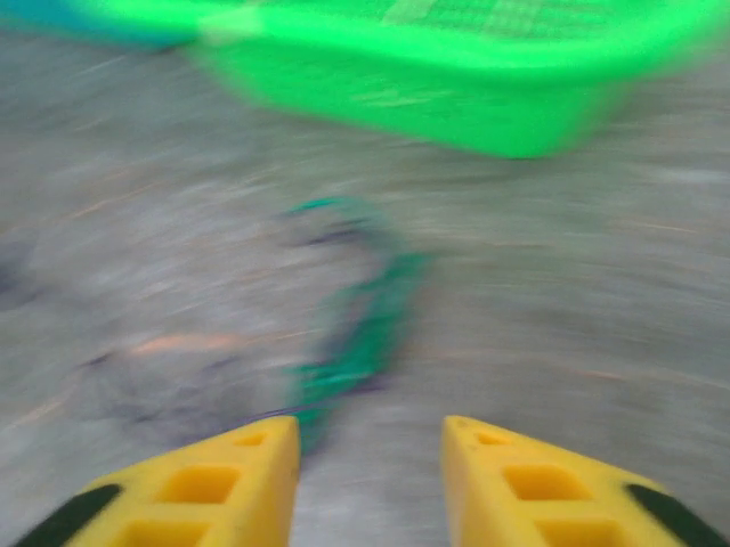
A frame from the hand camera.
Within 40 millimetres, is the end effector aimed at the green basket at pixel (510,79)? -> No
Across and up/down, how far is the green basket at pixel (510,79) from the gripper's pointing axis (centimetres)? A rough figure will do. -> It's 4 centimetres to the right and 7 centimetres up in the gripper's frame.
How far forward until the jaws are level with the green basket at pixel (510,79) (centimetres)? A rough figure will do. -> Looks like 6 centimetres.
